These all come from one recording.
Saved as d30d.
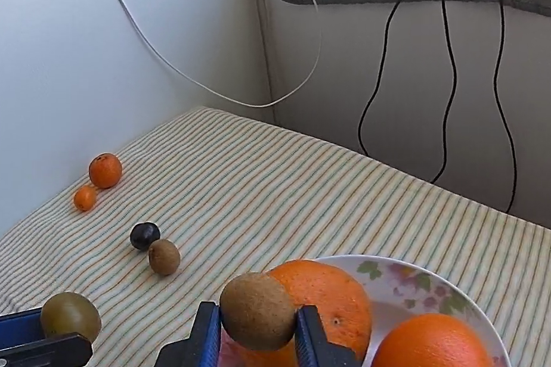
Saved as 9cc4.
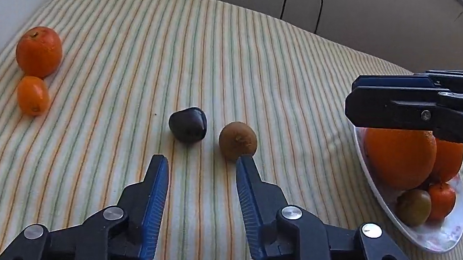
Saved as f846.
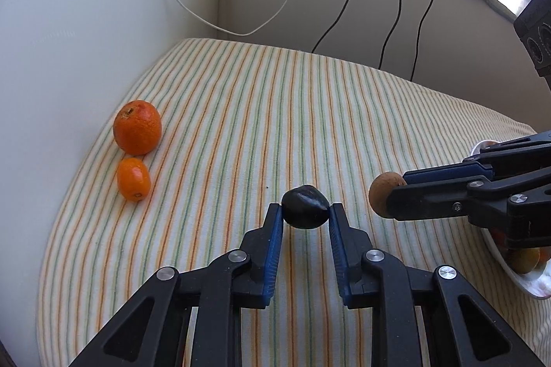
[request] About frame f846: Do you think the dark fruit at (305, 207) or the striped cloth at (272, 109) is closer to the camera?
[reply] The dark fruit.
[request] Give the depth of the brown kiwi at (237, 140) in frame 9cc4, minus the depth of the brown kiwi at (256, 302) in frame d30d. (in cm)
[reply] 5.3 cm.
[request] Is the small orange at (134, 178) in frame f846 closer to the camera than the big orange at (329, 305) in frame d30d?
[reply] Yes.
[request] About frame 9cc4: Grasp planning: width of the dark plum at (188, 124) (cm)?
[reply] ~2.4 cm.
